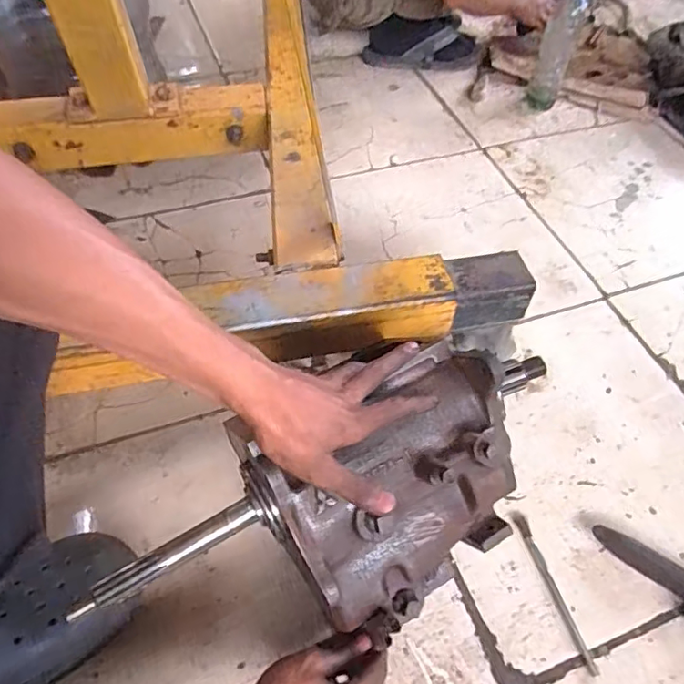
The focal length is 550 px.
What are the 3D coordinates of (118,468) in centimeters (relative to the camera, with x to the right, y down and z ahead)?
(-26.0, 14.8, 64.6)

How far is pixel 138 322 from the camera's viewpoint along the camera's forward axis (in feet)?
1.019

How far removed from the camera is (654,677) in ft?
1.708

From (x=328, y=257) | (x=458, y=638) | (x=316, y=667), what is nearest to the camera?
(x=316, y=667)

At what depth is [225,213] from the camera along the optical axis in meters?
0.926

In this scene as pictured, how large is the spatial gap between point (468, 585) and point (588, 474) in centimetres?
20.6

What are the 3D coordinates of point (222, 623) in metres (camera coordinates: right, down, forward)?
(-0.120, 0.283, 0.546)

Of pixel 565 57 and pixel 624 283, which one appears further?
pixel 565 57

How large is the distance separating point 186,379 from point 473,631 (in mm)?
408

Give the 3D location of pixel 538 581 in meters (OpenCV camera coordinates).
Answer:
(0.211, 0.257, 0.574)

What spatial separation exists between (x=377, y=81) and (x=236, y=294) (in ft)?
2.663

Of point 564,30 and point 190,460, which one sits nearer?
point 190,460

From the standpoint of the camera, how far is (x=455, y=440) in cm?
46.2

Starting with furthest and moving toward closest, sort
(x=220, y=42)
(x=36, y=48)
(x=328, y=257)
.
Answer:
(x=220, y=42) > (x=36, y=48) > (x=328, y=257)

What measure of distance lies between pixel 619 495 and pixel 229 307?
499 mm

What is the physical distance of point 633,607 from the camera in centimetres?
56.4

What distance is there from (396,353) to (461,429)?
0.281ft

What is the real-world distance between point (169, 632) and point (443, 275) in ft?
1.531

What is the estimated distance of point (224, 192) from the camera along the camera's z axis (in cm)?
95.3

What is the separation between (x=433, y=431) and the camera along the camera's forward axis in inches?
18.11

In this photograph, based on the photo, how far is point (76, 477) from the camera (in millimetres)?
638

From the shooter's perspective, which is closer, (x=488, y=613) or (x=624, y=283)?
(x=488, y=613)

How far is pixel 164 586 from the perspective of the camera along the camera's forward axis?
22.16 inches
